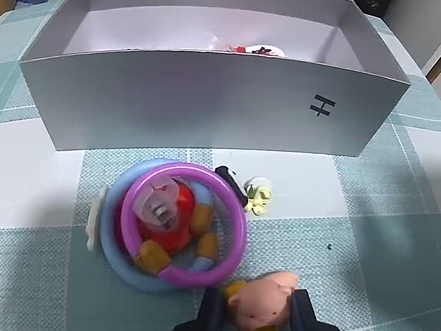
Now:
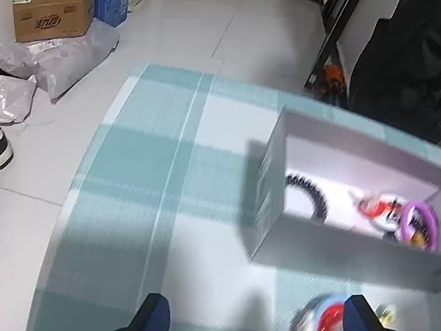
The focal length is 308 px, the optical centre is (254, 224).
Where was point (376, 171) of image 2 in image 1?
[231, 19]
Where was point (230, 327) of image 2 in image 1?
[23, 227]
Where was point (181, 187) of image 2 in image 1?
[6, 99]
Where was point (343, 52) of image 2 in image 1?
out of view
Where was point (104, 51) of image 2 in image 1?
hidden
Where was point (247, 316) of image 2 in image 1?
[42, 210]
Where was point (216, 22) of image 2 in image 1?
out of view
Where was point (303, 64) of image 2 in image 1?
out of view
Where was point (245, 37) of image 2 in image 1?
out of view
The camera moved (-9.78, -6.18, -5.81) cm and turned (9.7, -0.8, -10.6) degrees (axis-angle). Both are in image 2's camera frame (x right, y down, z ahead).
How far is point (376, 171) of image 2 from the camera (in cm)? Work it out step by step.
In image 1: (231, 19)
Lens distortion: too large to triangulate
Depth ≈ 25.4 cm
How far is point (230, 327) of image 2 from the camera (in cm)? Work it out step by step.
In image 1: (23, 227)
Lens distortion: too large to triangulate
Depth ≈ 18.0 cm
